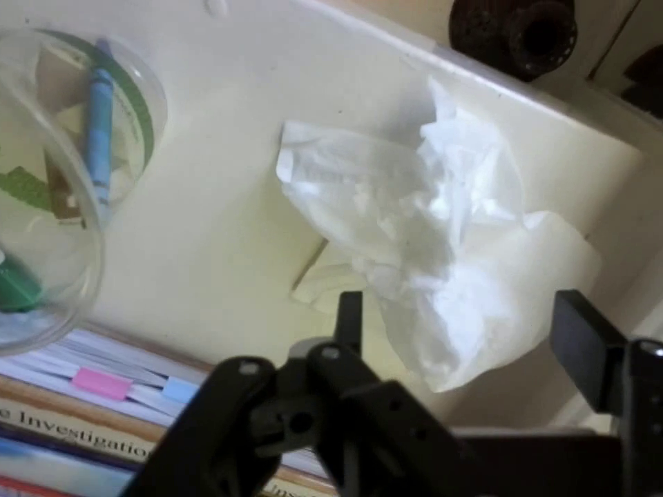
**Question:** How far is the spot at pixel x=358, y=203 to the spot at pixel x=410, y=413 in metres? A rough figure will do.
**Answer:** 0.13 meters

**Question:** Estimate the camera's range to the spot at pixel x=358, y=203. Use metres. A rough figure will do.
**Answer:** 0.21 meters

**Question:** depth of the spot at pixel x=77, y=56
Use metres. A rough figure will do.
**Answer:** 0.20 meters

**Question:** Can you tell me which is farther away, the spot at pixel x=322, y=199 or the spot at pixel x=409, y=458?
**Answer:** the spot at pixel x=322, y=199

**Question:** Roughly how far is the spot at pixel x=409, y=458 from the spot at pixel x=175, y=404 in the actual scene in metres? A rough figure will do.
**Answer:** 0.21 meters

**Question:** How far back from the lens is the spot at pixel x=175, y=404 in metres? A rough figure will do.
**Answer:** 0.26 meters

